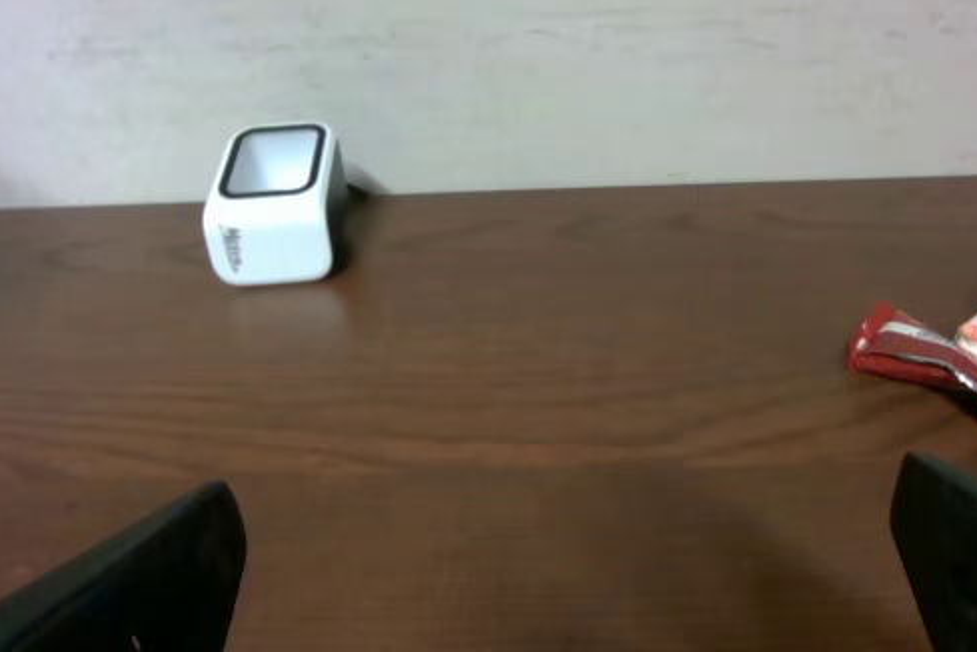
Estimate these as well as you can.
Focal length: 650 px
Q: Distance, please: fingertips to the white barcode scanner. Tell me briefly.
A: 42.9 centimeters, roughly.
